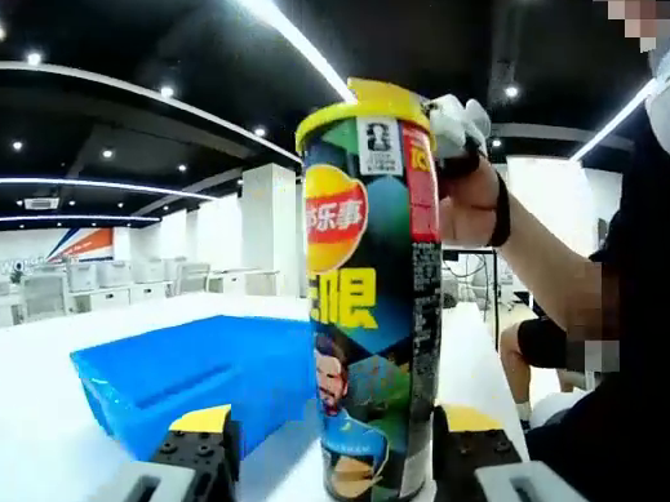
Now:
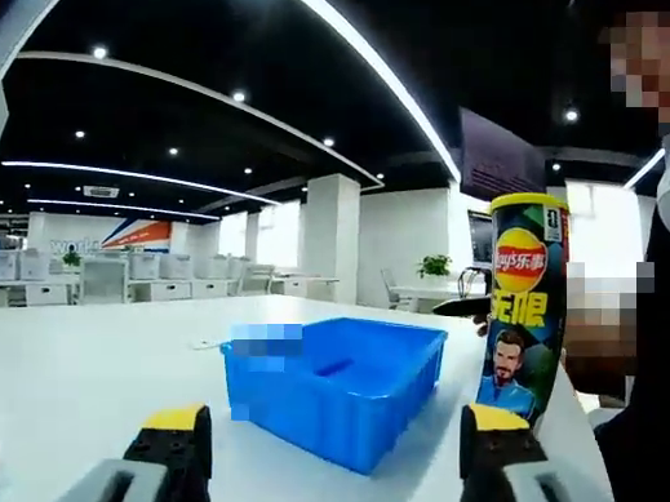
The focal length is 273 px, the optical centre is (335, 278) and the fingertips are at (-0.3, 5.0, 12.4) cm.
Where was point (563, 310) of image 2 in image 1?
[421, 295]
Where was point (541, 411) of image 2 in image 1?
[407, 454]
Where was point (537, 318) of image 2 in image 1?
[361, 313]
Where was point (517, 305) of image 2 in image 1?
[324, 292]
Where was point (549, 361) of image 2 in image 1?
[402, 385]
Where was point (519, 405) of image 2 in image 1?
[361, 446]
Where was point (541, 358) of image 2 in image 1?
[383, 379]
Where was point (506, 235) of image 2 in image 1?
[307, 180]
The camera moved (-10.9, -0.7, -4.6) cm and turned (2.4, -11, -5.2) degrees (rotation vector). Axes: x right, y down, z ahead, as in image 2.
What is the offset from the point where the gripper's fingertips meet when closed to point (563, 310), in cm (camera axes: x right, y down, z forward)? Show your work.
Same point in image 1: (421, 295)
Lens distortion: too large to triangulate
Estimated depth ≈ 14.2 cm
Right of the camera ≈ 16.2 cm
Down from the camera ≈ 2.2 cm
From the fingertips = (right, down, depth) − fingertips = (16.2, 2.2, 14.2) − (-0.3, 5.0, 12.4) = (16.5, -2.8, 1.8) cm
Would closing now pinch that exact spot? no
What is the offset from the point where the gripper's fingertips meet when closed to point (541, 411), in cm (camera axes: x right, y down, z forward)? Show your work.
Same point in image 1: (407, 454)
Lens distortion: too large to triangulate
Estimated depth ≈ 14.4 cm
Right of the camera ≈ 15.7 cm
Down from the camera ≈ 10.0 cm
From the fingertips = (right, down, depth) − fingertips = (15.7, 10.0, 14.4) − (-0.3, 5.0, 12.4) = (16.0, 5.0, 2.0) cm
Would closing now pinch that exact spot? no
